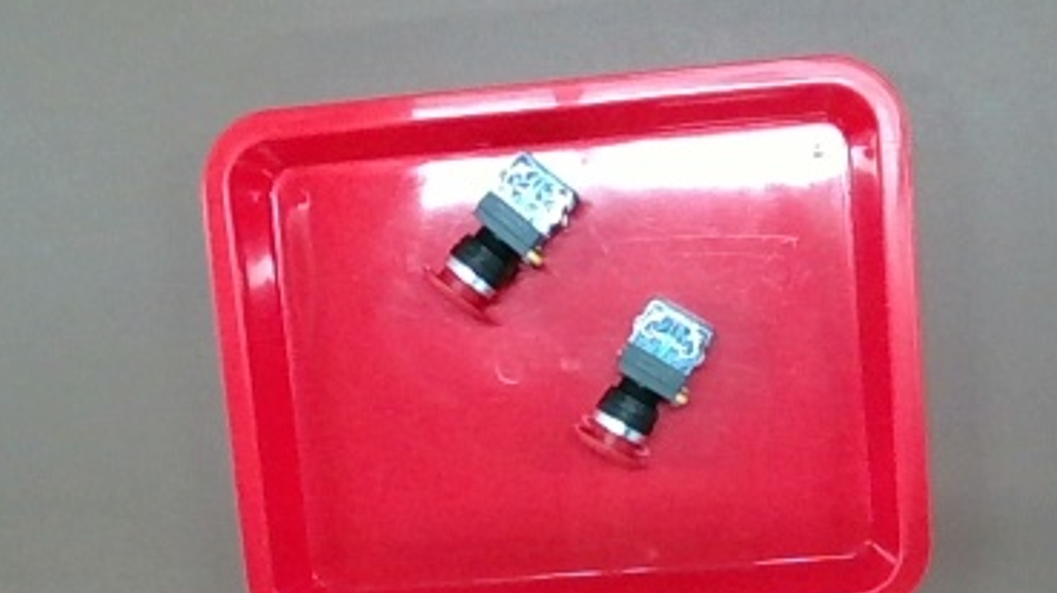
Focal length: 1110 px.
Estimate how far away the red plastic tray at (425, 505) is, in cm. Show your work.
Real span ≈ 33.0 cm
Edges: (225, 379), (914, 333)
Span in pixels = √((914 − 225)² + (379 − 333)²) = 691 px
Distance from the camera = focal length × real span ÷ span in pixels = 1110 × 33.0 ÷ 691 = 53.0 cm
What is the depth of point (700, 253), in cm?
54.3
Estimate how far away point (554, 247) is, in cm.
54.7
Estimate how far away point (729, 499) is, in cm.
55.6
